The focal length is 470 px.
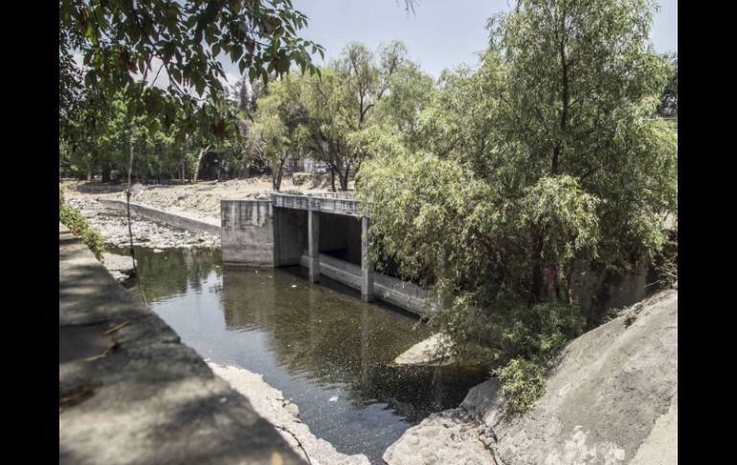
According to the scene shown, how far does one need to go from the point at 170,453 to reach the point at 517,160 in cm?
1008

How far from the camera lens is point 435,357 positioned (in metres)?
14.1

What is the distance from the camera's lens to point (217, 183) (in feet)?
185

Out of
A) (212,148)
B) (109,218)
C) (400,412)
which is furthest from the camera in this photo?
(212,148)

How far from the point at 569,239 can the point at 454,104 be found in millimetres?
4716

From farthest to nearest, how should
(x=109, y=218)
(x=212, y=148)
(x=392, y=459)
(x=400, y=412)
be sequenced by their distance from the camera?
(x=212, y=148) → (x=109, y=218) → (x=400, y=412) → (x=392, y=459)

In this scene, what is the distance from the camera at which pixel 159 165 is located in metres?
56.3

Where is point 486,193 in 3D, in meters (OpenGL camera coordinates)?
(2.67, 0.88, -10.54)

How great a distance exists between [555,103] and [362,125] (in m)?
17.9

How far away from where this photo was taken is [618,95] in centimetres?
1012

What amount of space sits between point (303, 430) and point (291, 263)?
721 inches

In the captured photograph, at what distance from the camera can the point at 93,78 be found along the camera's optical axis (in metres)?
5.00

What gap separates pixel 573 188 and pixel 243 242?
71.4 ft

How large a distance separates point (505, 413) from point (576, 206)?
14.4ft

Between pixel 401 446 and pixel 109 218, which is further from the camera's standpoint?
pixel 109 218

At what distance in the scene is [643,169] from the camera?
10.1 metres

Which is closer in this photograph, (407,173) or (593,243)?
(593,243)

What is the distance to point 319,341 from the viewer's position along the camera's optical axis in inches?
648

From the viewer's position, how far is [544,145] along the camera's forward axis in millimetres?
10555

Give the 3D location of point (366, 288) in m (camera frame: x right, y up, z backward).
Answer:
(-0.11, -2.47, -20.80)

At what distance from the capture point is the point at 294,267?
28094 millimetres

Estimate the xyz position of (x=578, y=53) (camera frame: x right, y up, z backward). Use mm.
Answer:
(4638, 3952, -10320)

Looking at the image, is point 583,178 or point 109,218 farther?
point 109,218
